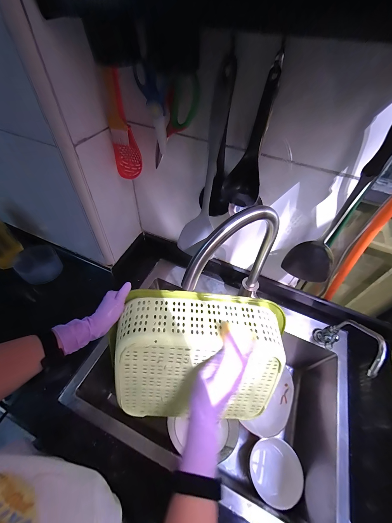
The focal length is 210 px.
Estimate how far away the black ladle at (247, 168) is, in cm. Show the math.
Opposite edges: (282, 41), (253, 205)
Actual size ~ 28.1 cm
Apparent size = sqrt((282 - 253)**2 + (205 - 41)**2) = 167 px
Depth = focal length * actual size / apparent size = 210 * 28.1 / 167 = 35.3 cm
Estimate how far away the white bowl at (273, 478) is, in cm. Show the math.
Opposite edges: (276, 437), (276, 510)
Actual size ~ 17.8 cm
Apparent size = 510 - 437 = 73 px
Depth = focal length * actual size / apparent size = 210 * 17.8 / 73 = 51.2 cm
